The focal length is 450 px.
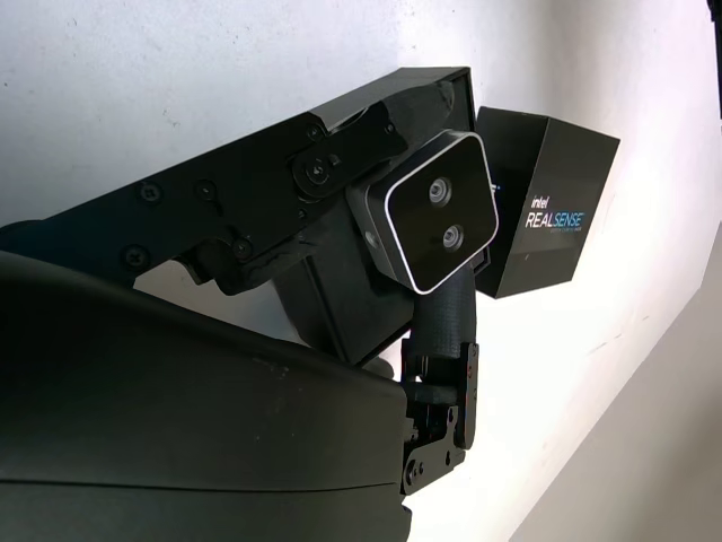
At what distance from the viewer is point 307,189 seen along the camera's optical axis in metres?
0.08

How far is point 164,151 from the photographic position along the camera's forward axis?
0.459ft

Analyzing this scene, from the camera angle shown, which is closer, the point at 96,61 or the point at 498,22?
the point at 96,61

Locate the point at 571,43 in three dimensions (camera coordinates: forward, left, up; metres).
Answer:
(0.268, -0.122, 0.139)

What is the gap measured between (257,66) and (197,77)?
0.02 metres

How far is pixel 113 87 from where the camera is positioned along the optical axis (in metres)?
0.12

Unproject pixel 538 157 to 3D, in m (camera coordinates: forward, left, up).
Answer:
(0.213, -0.081, 0.055)

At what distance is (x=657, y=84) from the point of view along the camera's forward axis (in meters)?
0.37

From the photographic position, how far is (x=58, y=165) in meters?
0.12

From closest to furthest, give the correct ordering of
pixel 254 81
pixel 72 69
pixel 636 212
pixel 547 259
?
pixel 72 69 → pixel 254 81 → pixel 547 259 → pixel 636 212

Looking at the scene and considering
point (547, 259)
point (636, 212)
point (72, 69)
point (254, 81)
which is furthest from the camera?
point (636, 212)

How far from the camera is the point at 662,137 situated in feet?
1.39

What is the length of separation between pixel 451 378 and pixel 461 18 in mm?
165

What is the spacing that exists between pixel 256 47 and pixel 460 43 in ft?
0.34

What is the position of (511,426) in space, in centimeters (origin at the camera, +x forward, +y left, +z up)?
(41.5, -13.2, -14.5)

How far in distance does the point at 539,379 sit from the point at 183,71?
40.0cm

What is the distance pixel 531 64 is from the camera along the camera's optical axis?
249mm

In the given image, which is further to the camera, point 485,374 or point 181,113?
point 485,374

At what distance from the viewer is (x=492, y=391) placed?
359 millimetres

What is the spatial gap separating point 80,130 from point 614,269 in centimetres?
47.9

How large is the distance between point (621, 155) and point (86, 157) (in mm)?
390

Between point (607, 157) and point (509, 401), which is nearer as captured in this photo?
point (607, 157)

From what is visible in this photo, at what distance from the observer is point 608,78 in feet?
1.03
